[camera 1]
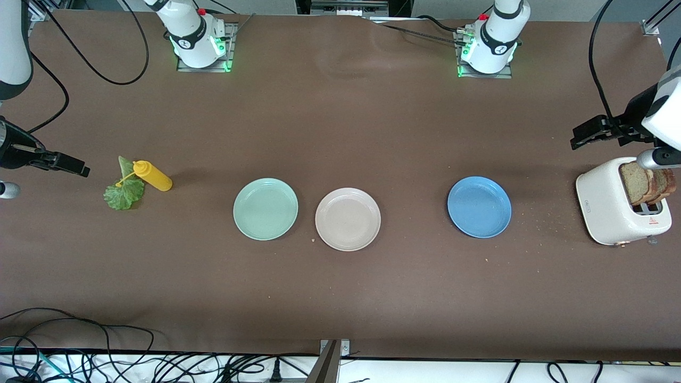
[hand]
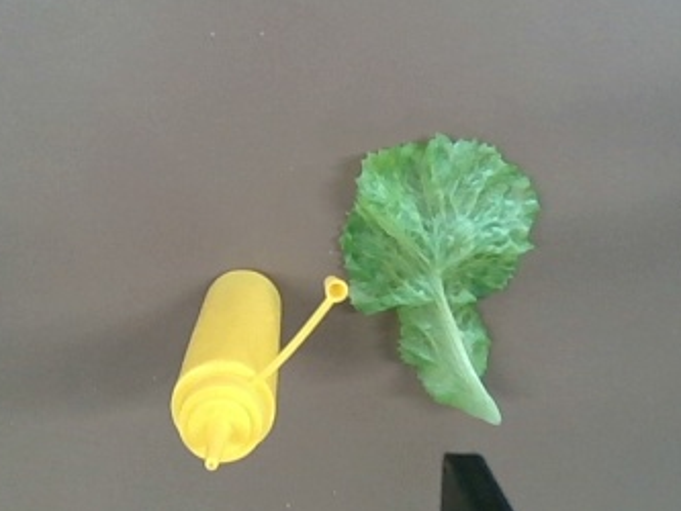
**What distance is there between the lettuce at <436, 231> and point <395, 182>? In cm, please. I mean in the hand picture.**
3.7

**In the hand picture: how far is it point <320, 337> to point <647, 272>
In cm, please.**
20.5

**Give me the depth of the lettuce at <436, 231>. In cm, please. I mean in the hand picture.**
46.7

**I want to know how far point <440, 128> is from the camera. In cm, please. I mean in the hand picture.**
47.0

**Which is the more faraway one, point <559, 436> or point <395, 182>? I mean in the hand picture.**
point <559, 436>

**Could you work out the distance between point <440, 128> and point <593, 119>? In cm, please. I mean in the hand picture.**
9.0

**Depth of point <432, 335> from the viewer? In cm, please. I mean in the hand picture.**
48.1

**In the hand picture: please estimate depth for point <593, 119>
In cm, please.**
47.4

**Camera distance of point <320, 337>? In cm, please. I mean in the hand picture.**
50.6

